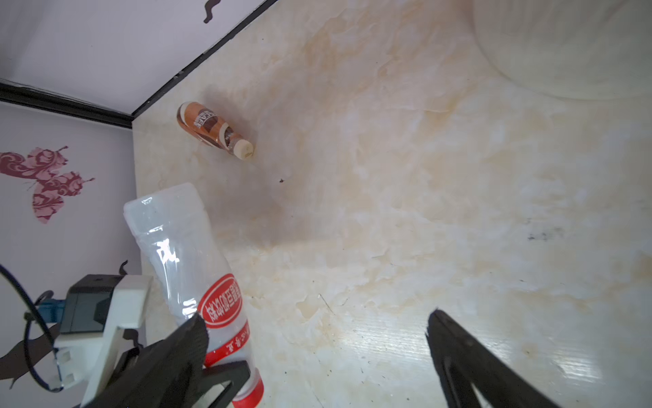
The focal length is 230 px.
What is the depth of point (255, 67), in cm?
42.0
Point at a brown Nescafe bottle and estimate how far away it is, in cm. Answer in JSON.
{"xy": [198, 119], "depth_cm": 41.0}
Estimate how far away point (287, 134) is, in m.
0.379
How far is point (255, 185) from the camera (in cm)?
41.6
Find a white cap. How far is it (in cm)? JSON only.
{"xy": [243, 149], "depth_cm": 39.5}
